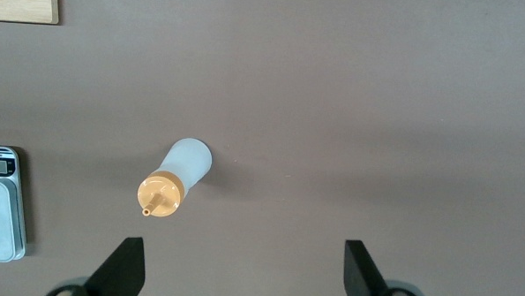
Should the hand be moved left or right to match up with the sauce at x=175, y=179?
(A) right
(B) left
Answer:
B
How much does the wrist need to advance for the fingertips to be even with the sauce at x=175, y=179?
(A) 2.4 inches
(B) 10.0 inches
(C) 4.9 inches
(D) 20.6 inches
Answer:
B
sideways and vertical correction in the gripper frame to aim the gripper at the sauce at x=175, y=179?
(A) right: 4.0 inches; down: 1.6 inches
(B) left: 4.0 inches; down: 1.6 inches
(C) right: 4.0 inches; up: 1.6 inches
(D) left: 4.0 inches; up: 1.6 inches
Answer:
B
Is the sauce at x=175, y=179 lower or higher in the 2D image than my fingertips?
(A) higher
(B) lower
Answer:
A
